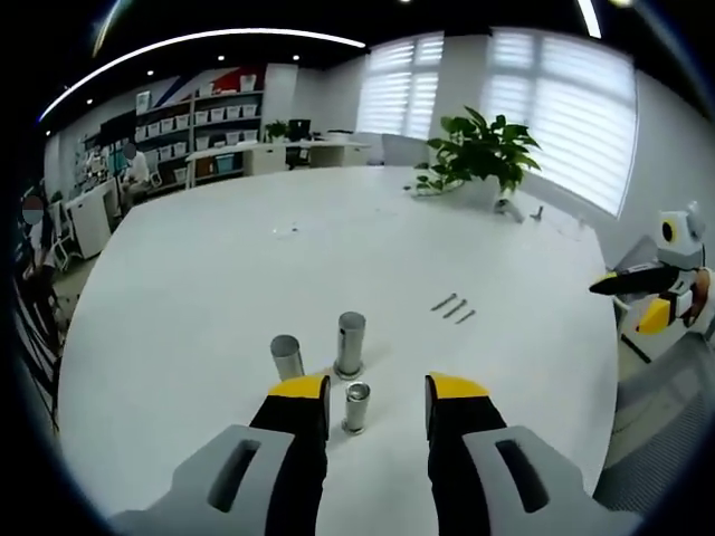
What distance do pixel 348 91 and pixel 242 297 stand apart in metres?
5.039

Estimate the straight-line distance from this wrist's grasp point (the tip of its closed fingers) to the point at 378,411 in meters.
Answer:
0.077

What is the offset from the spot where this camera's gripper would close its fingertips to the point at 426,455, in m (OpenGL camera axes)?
(0.037, -0.080, -0.024)

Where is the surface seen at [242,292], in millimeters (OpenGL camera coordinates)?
(-163, -23, -265)

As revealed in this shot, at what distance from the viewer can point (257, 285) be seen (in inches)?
11.02

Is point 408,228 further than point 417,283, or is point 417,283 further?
point 408,228

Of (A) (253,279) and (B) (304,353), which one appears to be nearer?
(B) (304,353)

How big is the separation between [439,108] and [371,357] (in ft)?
10.418

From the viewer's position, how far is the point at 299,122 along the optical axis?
297.3 cm

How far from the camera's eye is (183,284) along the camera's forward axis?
25.4 cm

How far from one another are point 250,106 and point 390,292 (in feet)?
17.044

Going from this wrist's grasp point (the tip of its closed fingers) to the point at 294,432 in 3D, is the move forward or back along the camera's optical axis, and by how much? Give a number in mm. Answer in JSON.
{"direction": "back", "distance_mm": 52}

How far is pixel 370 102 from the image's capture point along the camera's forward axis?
3.346 meters

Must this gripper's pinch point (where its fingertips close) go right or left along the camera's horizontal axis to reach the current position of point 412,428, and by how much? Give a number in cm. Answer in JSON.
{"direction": "right", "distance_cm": 2.8}

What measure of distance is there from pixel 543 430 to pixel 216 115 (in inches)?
210.36

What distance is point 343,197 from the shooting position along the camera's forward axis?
629 millimetres

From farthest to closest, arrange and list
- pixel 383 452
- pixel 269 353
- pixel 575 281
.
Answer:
pixel 575 281, pixel 269 353, pixel 383 452

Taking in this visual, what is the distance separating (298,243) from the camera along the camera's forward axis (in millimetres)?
380

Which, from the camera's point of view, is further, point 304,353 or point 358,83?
point 358,83

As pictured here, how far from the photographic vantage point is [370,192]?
2.286 ft

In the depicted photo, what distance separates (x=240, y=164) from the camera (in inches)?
148.75

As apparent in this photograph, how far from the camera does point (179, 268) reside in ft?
0.918

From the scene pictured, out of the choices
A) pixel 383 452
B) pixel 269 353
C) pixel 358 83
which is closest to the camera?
pixel 383 452

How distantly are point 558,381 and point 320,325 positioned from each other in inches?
11.35

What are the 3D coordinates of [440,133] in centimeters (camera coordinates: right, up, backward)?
(83.7, 175.7, -251.5)

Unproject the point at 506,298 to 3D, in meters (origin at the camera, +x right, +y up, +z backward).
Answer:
(0.205, -0.038, -0.325)

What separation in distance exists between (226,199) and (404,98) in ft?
11.074
